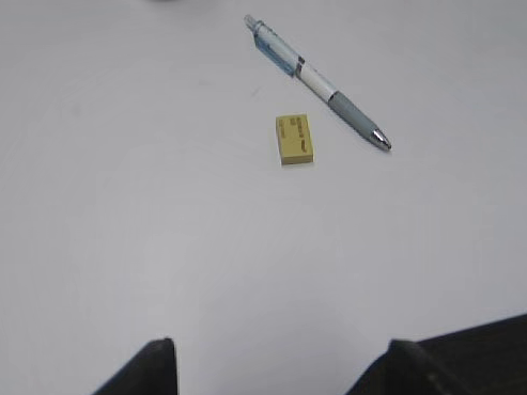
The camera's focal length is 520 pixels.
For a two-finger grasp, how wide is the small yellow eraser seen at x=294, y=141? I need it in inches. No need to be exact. 1 inch.
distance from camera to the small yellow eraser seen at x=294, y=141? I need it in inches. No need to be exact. 14 inches.
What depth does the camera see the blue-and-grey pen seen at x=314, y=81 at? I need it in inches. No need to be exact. 15 inches.
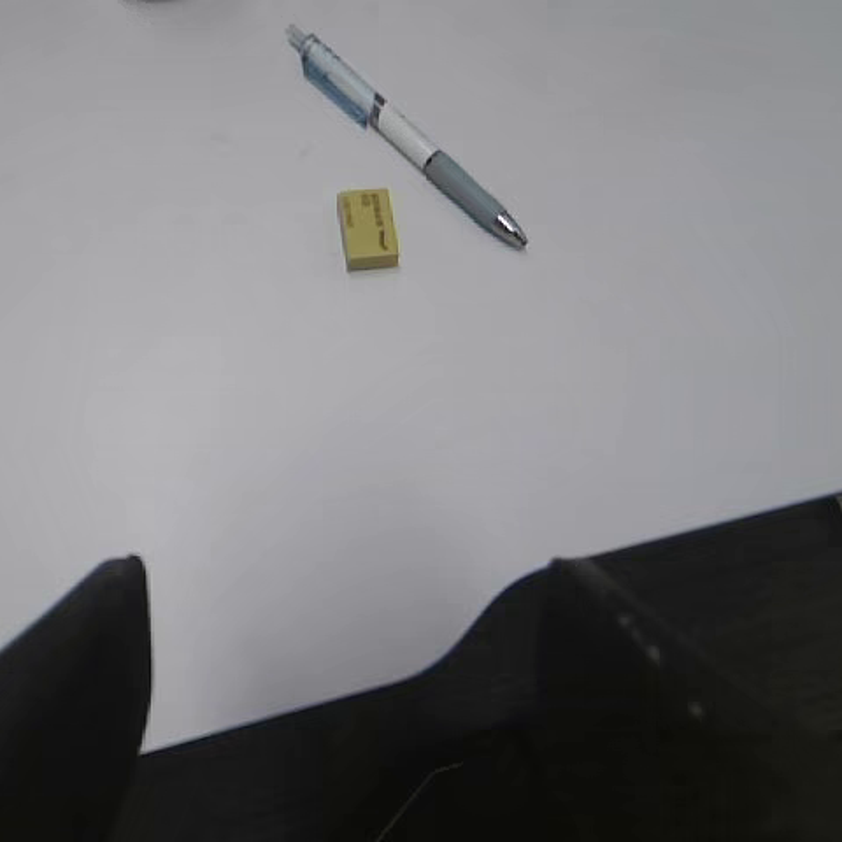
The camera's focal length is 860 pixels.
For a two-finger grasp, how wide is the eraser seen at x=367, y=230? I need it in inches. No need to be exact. 1 inch.
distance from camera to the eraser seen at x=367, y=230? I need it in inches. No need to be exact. 14 inches.
